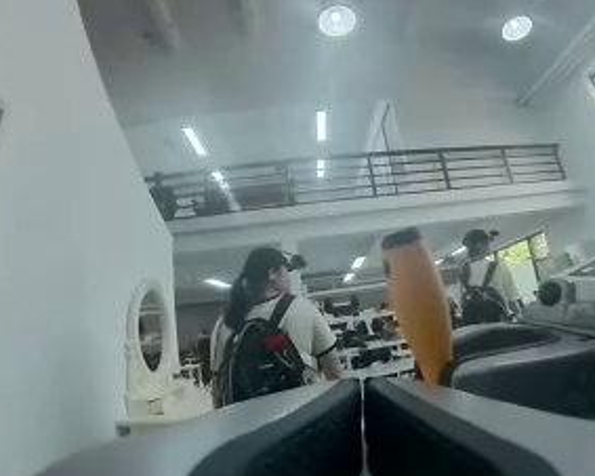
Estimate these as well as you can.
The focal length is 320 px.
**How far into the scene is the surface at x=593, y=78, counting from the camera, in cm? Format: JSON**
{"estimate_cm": 391.2}

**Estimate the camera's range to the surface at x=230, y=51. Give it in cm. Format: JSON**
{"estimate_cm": 474.3}

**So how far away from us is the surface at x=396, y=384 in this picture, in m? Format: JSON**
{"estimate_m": 0.093}

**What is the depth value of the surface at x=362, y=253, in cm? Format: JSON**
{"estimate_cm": 547.0}

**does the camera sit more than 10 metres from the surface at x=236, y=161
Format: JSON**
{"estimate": false}

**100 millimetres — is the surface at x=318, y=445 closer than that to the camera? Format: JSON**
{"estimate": true}

